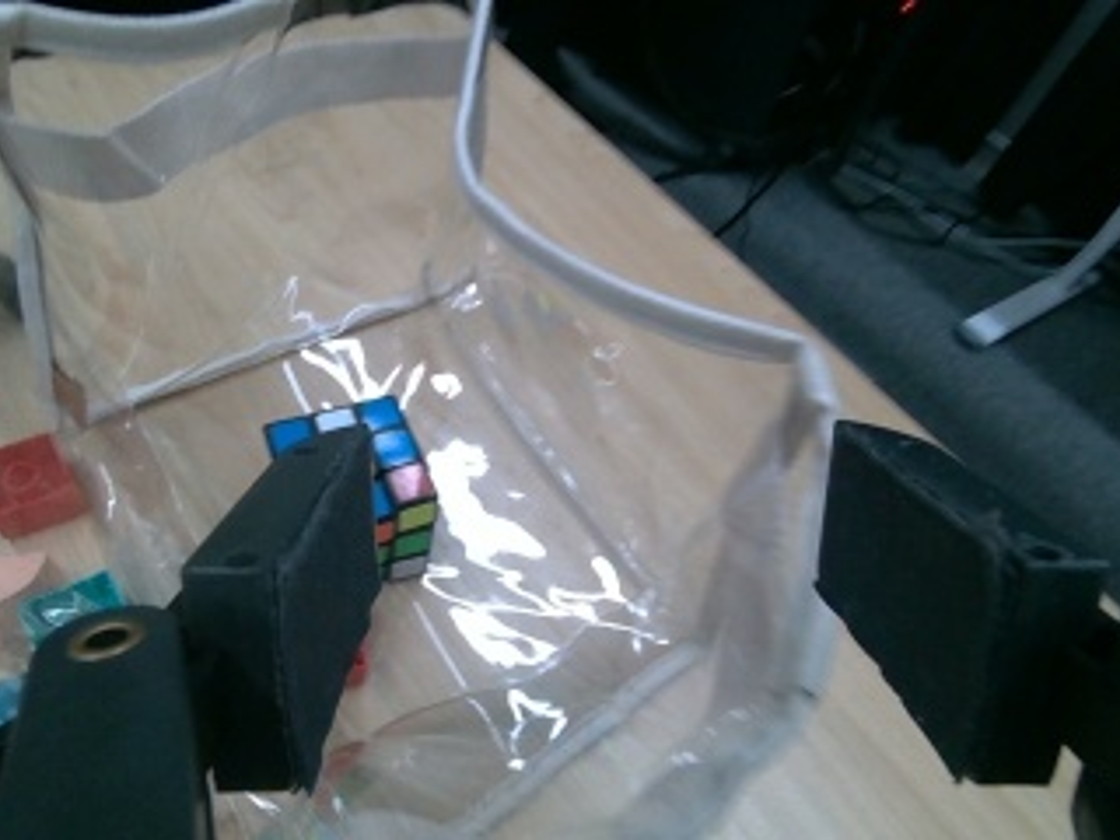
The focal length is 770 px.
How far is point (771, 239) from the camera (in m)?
1.63
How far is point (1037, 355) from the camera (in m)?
1.58
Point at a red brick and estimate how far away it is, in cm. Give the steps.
Pixel: (22, 484)
Edge pixels: (11, 442), (44, 531)
Apparent span = √((44 − 11)² + (531 − 442)²) = 95 px
Physical span ≈ 3.9 cm
Distance from the camera = focal length × physical span / apparent span = 770 × 3.9 / 95 = 31.6 cm
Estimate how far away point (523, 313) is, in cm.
44.2
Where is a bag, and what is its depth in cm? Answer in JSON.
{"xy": [635, 351], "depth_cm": 44.2}
